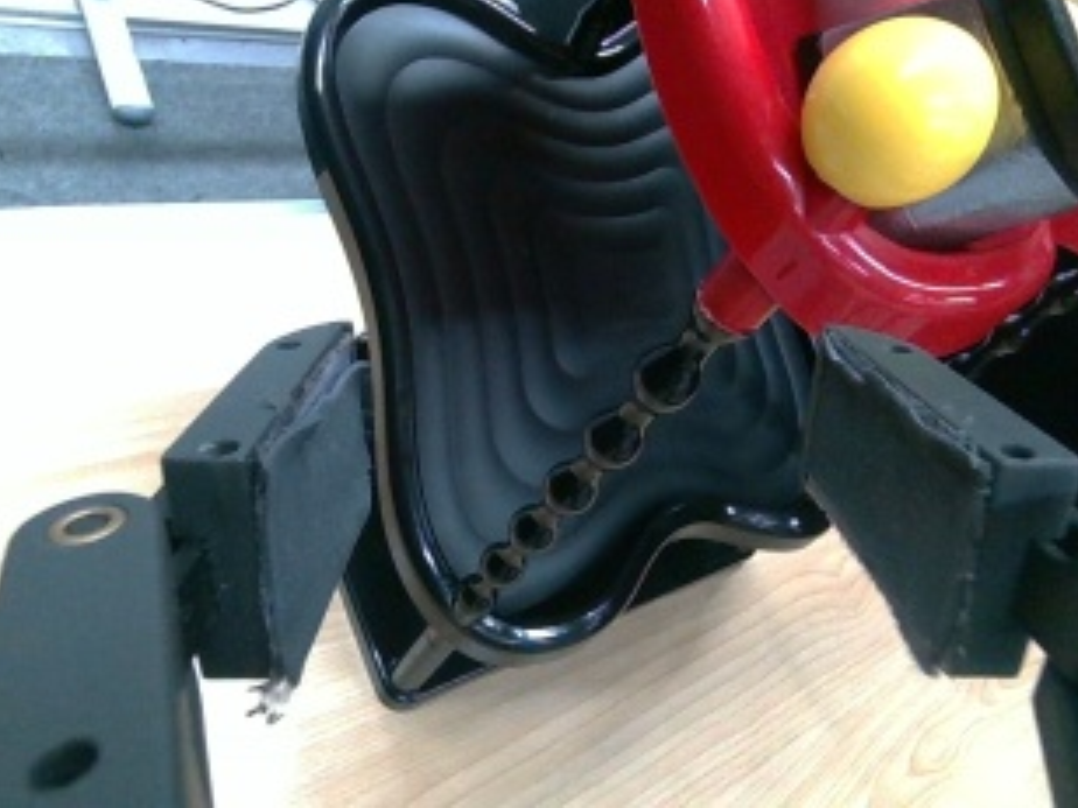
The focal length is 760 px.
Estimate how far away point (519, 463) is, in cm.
34.0
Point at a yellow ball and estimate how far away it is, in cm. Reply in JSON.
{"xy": [901, 92], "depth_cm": 12.4}
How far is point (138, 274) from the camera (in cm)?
44.8
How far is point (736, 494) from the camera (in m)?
0.392
